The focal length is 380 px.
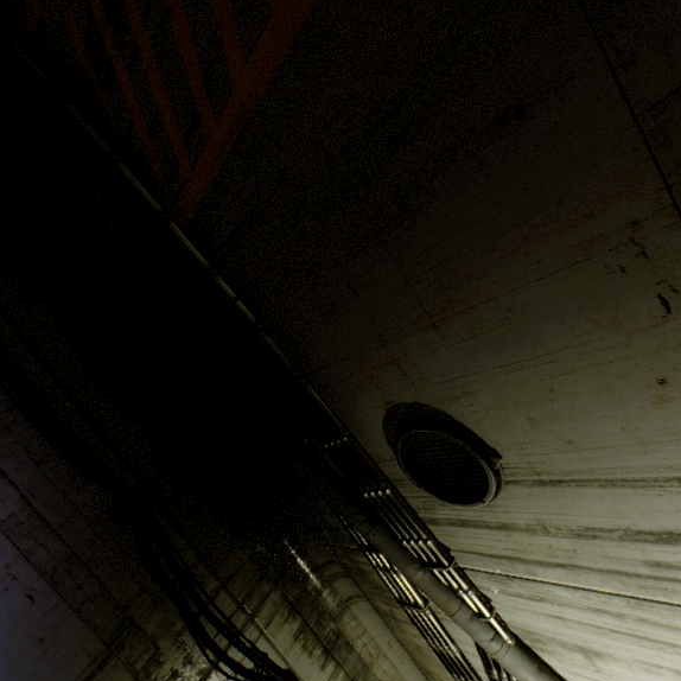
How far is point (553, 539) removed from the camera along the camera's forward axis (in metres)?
2.61

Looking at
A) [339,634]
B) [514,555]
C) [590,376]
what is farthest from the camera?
[339,634]

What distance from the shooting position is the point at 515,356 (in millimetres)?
2124

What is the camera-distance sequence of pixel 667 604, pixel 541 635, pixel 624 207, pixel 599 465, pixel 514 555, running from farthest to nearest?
pixel 541 635, pixel 514 555, pixel 667 604, pixel 599 465, pixel 624 207

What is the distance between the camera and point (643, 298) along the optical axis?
165 centimetres

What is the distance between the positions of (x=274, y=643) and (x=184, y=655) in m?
1.12

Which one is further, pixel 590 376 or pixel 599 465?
pixel 599 465

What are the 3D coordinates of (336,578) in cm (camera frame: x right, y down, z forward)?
(-6, 334, 520)

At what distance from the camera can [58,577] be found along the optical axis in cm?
363

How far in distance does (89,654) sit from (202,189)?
14.7ft

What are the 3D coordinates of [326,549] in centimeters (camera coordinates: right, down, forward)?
(-18, 286, 506)

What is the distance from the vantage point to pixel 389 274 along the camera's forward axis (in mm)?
2350

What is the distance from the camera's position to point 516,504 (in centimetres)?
266

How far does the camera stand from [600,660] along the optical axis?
9.65 ft

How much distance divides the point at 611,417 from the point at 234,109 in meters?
2.82

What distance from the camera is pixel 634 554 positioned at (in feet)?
7.52

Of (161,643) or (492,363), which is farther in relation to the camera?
(161,643)

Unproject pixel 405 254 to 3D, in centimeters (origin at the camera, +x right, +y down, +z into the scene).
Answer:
(38, -49, 222)

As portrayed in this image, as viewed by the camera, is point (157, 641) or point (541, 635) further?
point (157, 641)

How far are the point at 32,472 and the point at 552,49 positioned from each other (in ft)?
16.8

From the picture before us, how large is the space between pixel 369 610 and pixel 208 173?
575cm

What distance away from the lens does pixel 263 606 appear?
4686 millimetres

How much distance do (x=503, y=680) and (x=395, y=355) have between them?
3.72 meters
